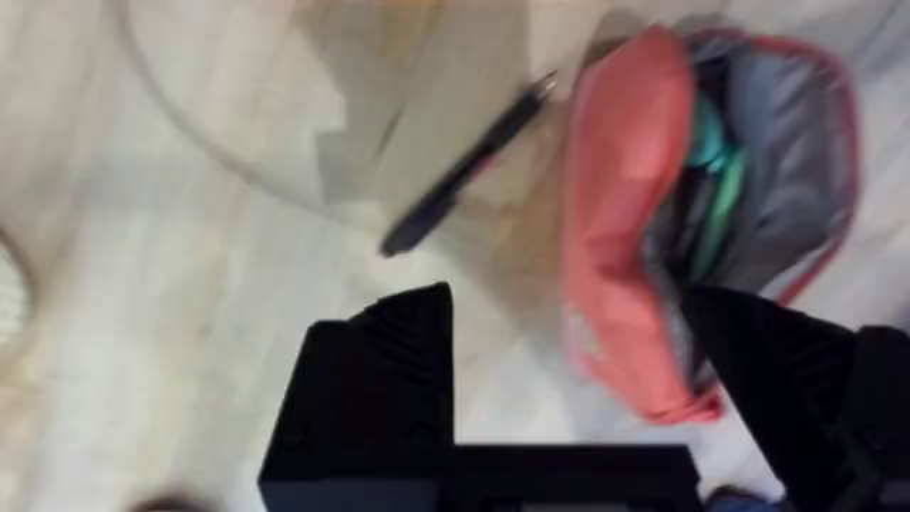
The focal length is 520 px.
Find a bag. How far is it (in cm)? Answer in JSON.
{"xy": [765, 233], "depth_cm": 26.6}
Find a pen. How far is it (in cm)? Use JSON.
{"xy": [428, 212], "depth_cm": 30.5}
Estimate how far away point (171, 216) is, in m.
0.295
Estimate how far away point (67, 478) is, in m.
0.371
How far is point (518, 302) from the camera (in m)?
0.346
